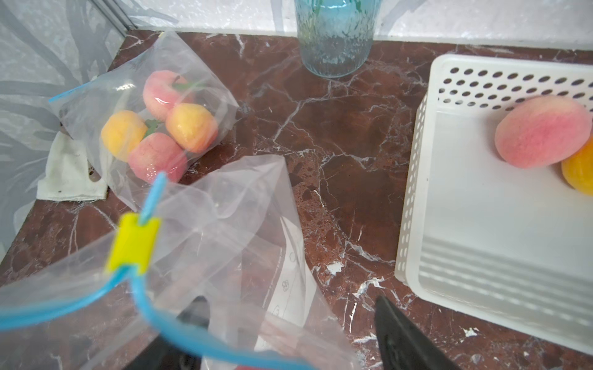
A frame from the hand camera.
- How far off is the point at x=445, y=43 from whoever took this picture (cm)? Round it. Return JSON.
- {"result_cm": 35}
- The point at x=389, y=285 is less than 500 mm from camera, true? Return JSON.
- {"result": true}
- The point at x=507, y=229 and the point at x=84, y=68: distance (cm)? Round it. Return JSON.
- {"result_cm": 81}
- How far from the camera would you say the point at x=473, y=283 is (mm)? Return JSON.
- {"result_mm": 244}
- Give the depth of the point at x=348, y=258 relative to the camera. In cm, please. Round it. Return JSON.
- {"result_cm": 27}
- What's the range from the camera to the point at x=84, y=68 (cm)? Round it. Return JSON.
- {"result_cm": 46}
